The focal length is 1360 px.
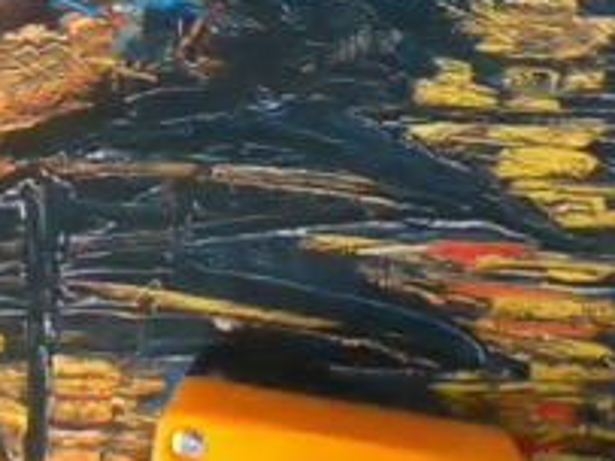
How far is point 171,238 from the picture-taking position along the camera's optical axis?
33.9 centimetres

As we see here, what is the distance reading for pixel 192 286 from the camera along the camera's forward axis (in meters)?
0.34

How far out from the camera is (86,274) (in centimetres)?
34.0

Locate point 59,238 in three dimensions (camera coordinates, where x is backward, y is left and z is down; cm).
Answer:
(-33.9, 6.1, 0.2)

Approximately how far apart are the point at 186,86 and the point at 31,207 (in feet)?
0.16

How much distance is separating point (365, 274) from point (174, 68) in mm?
69

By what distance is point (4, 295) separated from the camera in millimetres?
341

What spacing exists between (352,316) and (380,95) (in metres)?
0.06

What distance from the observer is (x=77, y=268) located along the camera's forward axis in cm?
34.0

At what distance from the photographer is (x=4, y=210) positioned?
33.9cm

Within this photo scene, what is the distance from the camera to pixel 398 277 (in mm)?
339

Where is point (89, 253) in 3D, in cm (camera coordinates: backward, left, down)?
(-34.0, 5.4, 0.6)

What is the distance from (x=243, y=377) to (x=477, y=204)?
72 millimetres

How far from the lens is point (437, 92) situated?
0.33 m

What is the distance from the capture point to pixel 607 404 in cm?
34.1

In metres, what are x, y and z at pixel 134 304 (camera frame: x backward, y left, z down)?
(-0.341, 0.043, 0.018)

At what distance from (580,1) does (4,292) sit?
15.9 cm
